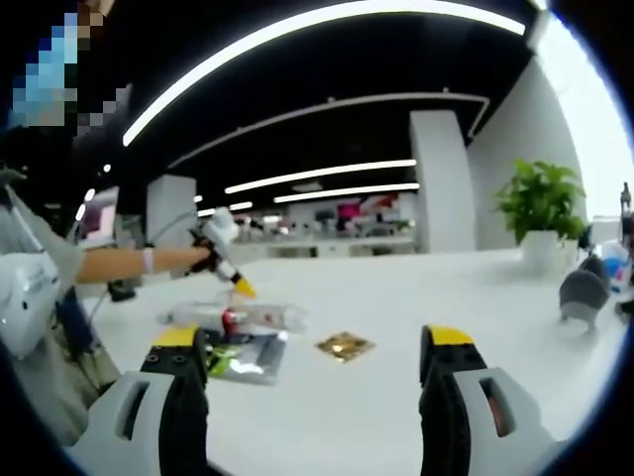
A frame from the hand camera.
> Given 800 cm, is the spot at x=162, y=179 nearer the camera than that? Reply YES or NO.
YES.
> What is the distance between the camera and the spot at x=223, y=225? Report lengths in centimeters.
About 42.3 cm.
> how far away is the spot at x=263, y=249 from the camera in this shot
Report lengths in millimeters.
3129 mm from the camera.
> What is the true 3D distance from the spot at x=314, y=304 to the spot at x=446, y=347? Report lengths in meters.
Close to 0.396 m.
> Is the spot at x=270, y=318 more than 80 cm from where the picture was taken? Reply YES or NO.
NO.
